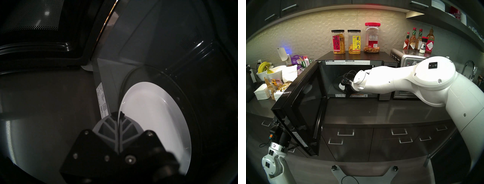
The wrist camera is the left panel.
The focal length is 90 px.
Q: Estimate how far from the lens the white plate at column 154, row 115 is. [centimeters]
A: about 18.6 cm
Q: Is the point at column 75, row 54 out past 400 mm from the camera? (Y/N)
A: N
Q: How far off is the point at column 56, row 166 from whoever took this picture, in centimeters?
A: about 10.2 cm
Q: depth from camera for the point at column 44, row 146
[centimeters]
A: about 10.8 cm
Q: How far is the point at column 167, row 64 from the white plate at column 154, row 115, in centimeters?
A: about 20.4 cm
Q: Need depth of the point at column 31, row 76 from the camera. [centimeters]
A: about 14.3 cm
